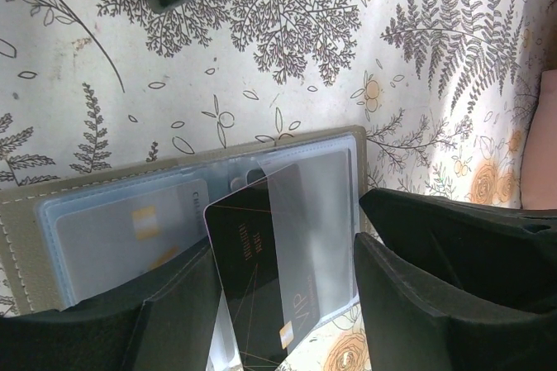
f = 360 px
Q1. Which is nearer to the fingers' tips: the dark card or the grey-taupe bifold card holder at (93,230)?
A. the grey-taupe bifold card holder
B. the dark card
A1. B

